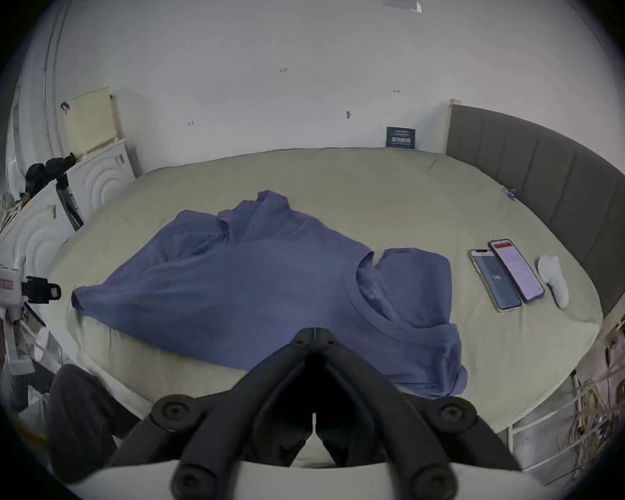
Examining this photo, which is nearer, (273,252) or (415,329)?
(415,329)

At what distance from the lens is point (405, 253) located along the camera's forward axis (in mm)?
307

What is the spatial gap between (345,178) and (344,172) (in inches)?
2.16

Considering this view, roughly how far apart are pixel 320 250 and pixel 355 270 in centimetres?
7.0

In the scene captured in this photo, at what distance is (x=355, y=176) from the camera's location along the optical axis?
61.3 centimetres

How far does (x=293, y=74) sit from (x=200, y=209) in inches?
34.86

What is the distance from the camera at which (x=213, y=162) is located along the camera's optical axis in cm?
98.5

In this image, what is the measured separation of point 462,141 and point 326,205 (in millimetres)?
852

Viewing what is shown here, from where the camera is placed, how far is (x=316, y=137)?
102.8 centimetres

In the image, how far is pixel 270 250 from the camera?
1.122 ft

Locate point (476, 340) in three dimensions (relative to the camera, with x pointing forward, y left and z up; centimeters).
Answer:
(20.0, -22.7, -13.0)

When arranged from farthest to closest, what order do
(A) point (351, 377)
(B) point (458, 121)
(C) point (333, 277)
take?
1. (B) point (458, 121)
2. (C) point (333, 277)
3. (A) point (351, 377)

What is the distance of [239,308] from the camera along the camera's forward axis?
26.9cm

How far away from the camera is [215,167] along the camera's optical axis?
86.4 centimetres

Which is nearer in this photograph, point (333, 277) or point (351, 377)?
point (351, 377)

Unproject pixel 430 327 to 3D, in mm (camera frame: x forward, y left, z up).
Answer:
(212, -146, -99)

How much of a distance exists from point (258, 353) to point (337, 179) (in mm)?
529

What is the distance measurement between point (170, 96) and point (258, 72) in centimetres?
63.1

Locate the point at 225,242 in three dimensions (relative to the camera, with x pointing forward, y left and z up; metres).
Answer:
(0.365, 0.169, 0.013)

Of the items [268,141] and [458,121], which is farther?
[268,141]

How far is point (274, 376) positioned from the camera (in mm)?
67

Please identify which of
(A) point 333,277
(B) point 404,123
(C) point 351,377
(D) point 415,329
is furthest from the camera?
(B) point 404,123

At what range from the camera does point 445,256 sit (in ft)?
1.056
